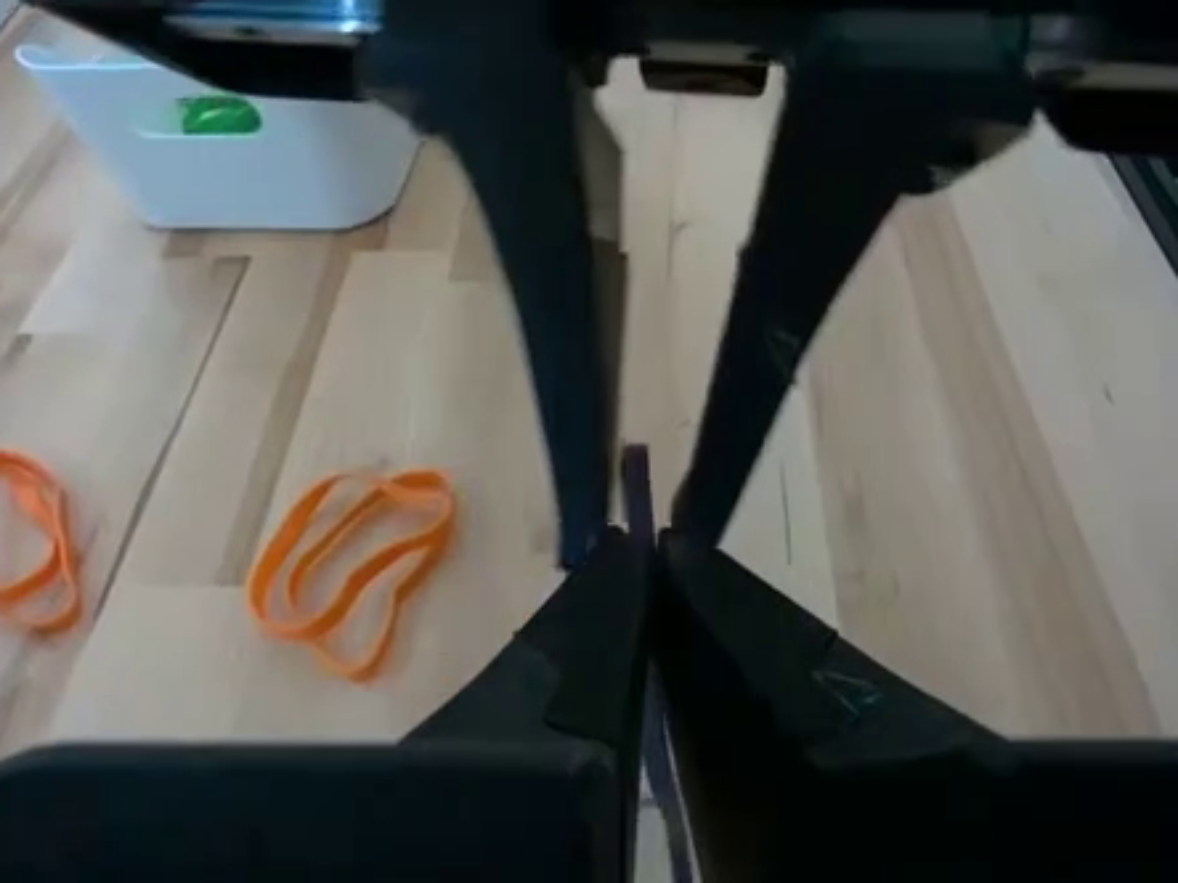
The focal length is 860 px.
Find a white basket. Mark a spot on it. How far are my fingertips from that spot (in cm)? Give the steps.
Where the fingertips would meet: pixel (652, 564), depth: about 11.0 cm
White basket: pixel (309, 176), depth: about 34.6 cm
Ahead = object depth - fingertip depth = 34.6 - 11.0 = 23.6 cm
Right of the fingertips: about -11.7 cm
Down from the fingertips: about -11.5 cm
Straight-line distance = sqrt(ahead^2 + right^2 + down^2) = sqrt(23.6^2 + (-11.7)^2 + (-11.5)^2) = 28.7 cm
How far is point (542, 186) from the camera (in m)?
0.114
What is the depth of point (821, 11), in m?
0.114
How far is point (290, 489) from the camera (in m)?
0.285
